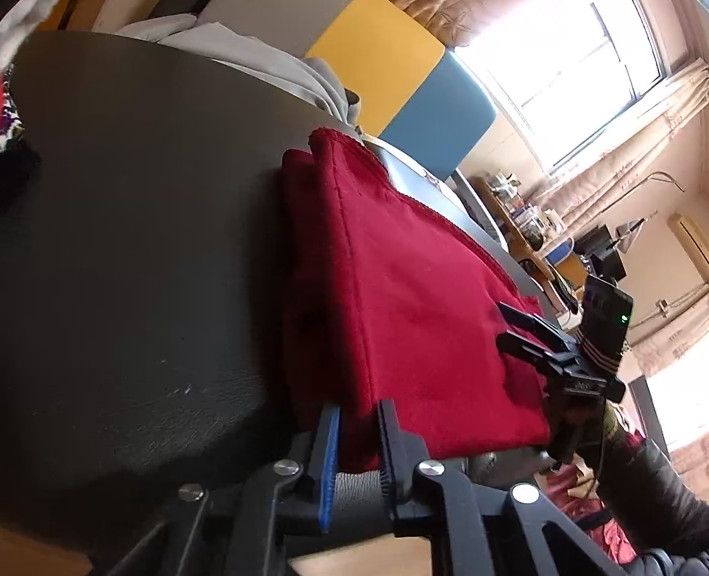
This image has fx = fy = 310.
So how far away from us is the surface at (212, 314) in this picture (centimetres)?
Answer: Approximately 14.6 centimetres.
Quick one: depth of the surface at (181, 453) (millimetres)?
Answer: Approximately 97 millimetres.
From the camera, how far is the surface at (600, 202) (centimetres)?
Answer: Approximately 146.5 centimetres.
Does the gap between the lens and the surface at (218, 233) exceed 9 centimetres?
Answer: Yes.
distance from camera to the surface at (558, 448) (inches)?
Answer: Approximately 10.2 inches.
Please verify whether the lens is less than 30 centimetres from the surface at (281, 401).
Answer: Yes.
